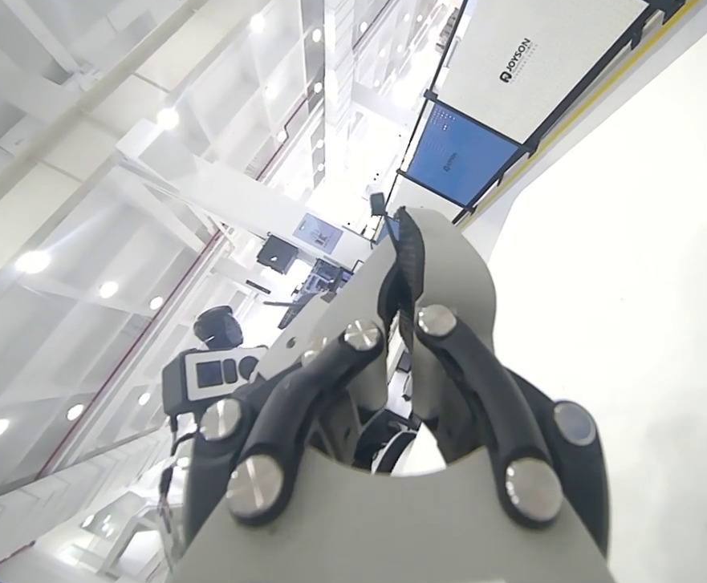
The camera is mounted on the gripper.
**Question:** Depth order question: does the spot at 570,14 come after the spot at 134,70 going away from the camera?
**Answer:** No.

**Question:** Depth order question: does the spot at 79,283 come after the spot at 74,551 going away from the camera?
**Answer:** No.

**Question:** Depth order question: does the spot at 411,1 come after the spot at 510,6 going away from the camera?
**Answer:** Yes.

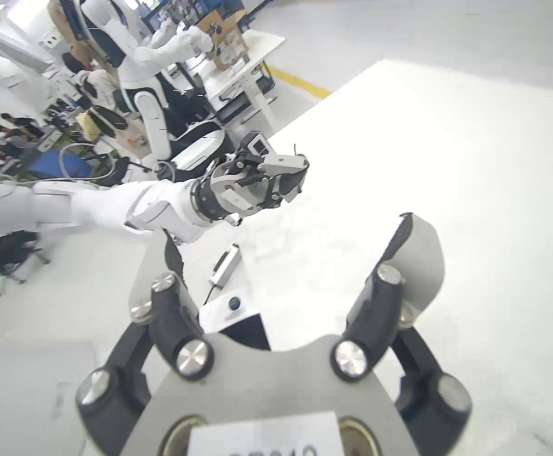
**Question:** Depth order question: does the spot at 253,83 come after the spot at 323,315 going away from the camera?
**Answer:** Yes.

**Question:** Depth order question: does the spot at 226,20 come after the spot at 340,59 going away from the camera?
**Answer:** No.

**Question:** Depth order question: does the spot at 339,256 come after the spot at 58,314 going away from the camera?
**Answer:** No.

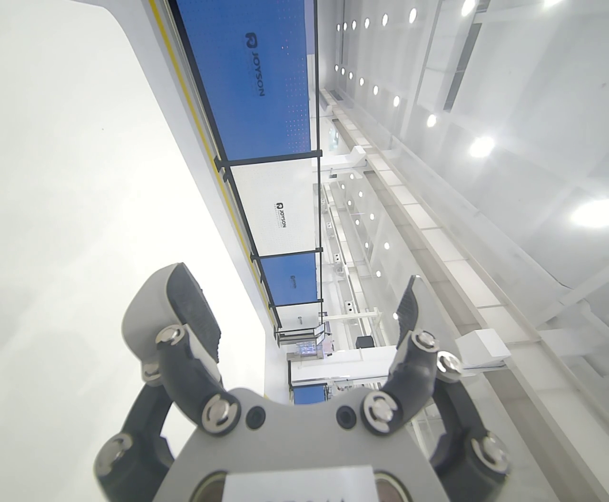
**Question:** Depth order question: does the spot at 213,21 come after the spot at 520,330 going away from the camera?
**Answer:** No.

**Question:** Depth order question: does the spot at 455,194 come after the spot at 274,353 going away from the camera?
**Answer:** Yes.

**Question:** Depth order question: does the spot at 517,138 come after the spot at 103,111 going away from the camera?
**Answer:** Yes.

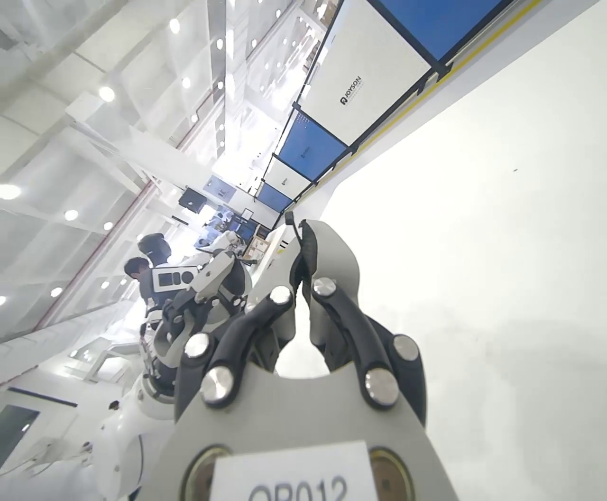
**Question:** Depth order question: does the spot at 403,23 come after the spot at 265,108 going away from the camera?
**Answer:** No.

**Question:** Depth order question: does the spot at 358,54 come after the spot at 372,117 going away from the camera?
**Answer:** No.

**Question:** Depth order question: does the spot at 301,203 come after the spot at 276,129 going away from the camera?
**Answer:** No.

